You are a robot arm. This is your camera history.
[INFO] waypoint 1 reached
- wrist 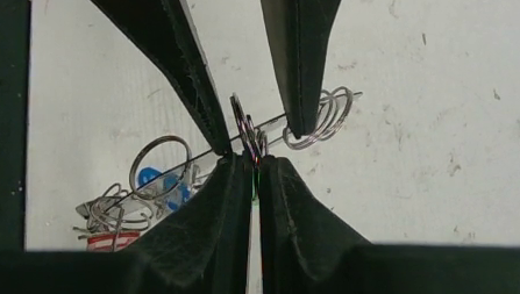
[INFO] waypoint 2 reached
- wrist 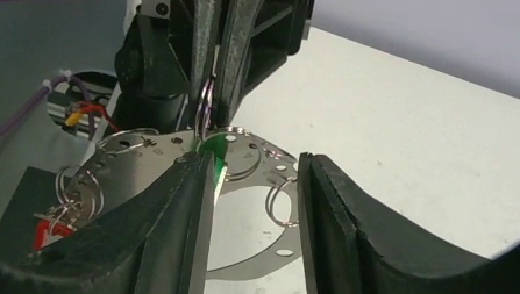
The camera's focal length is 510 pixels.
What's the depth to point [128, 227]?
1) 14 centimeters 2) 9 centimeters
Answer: 2)
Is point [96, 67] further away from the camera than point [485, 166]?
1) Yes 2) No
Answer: 2)
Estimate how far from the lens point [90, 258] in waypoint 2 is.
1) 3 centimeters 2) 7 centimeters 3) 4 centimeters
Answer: 2)
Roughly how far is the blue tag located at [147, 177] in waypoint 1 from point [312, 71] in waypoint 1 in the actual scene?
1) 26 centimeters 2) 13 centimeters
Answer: 1)
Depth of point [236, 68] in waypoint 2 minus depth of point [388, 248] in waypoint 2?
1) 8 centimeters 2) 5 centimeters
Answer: 1)
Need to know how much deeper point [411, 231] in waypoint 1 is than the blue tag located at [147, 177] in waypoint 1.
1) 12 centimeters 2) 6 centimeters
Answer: 2)
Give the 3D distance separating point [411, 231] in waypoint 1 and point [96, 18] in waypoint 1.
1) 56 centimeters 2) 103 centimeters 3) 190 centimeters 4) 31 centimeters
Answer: 4)
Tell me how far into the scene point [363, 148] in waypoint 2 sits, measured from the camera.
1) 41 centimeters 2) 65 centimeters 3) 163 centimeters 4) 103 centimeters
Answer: 2)
